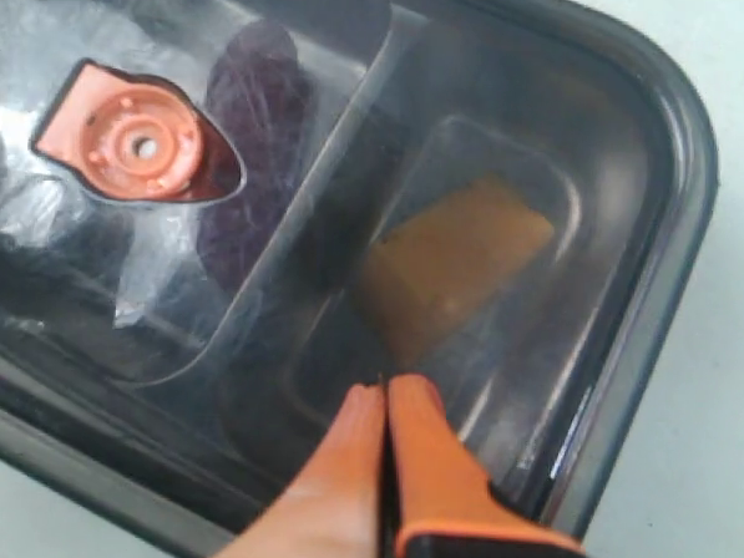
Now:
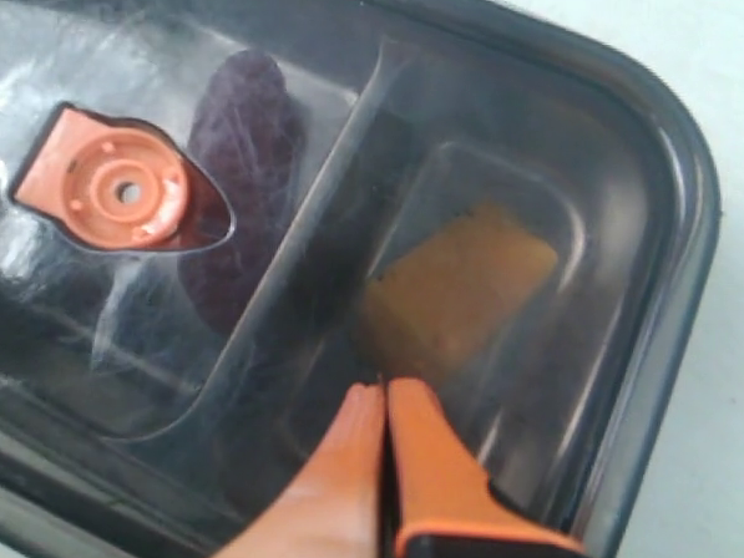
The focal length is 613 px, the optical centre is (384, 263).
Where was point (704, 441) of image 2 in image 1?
[688, 401]
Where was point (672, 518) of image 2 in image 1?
[654, 472]
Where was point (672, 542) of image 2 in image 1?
[654, 494]
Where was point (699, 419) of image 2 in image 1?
[685, 380]
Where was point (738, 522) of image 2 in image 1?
[717, 478]
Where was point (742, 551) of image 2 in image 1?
[720, 505]
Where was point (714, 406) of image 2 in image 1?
[700, 368]
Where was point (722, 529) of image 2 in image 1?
[702, 484]
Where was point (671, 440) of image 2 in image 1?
[656, 399]
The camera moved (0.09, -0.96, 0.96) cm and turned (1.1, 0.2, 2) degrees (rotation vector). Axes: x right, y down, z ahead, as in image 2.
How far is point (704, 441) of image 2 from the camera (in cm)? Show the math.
Match in image 1: (688, 401)
Lens distortion: small
Corrected for the turn = (688, 401) rotated by (-1.1, -0.2, -2) degrees = (691, 402)
Parallax in y = 402 - 441 = -39 px
Pixels from centre = 402 - 263 = 139 px
Depth = (focal length * move down - pixels from centre * move ahead) / parallax = (613 * (-0.96) - 139 * 0.96) / (-39) = (-588.48 - 133.44) / (-39) = -721.92 / (-39) = 18.5 cm
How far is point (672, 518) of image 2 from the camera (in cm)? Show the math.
Match in image 1: (654, 472)
Lens distortion: small
Corrected for the turn = (654, 472) rotated by (-1.1, -0.2, -2) degrees = (661, 475)
Parallax in y = 475 - 518 = -43 px
Pixels from centre = 475 - 263 = 212 px
Depth = (focal length * move down - pixels from centre * move ahead) / parallax = (613 * (-0.96) - 212 * 0.96) / (-43) = (-588.48 - 203.52) / (-43) = -792 / (-43) = 18.4 cm
